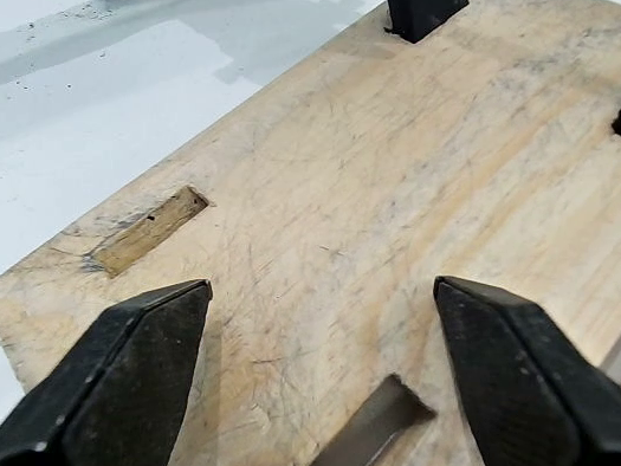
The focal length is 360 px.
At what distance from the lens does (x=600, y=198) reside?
109mm

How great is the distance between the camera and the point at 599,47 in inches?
5.73

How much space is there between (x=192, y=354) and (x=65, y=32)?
260mm

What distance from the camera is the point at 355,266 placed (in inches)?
4.22

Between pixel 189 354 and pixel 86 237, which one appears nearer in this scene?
pixel 189 354

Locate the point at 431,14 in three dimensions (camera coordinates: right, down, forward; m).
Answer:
(0.054, -0.096, 0.167)

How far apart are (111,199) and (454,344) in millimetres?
126

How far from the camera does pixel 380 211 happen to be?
11.7 centimetres

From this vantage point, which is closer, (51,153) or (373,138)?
(373,138)

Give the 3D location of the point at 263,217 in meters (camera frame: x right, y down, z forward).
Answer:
(-0.016, -0.005, 0.122)

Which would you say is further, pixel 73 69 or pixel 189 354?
pixel 73 69

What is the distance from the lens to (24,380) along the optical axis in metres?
0.097

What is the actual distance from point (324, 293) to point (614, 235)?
0.283 feet

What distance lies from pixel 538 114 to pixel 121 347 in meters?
0.146

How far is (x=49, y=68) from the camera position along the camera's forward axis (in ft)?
0.752

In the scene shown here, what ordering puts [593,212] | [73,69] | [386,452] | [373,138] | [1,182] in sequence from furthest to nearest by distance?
1. [73,69]
2. [1,182]
3. [373,138]
4. [593,212]
5. [386,452]

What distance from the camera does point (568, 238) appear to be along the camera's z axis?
10.2cm

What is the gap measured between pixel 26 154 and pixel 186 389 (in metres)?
0.167

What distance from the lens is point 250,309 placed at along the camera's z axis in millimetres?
106

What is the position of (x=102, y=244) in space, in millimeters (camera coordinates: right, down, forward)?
(-69, 4, 124)

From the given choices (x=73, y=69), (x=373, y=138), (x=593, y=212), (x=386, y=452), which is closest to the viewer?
(x=386, y=452)

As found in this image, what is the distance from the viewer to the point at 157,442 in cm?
7.0

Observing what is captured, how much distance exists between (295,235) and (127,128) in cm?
12.1
